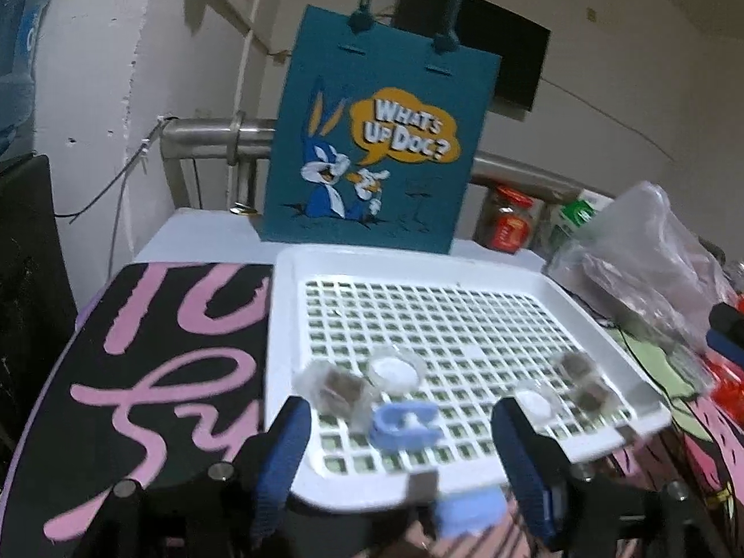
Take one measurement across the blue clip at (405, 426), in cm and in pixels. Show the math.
Actual size ≈ 2.8 cm
Edge pixels: (405, 401), (406, 450)
Apparent size = √((406 − 405)² + (450 − 401)²) = 49 px
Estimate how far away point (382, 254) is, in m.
0.35
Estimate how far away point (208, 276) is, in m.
0.30
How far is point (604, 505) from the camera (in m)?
0.06
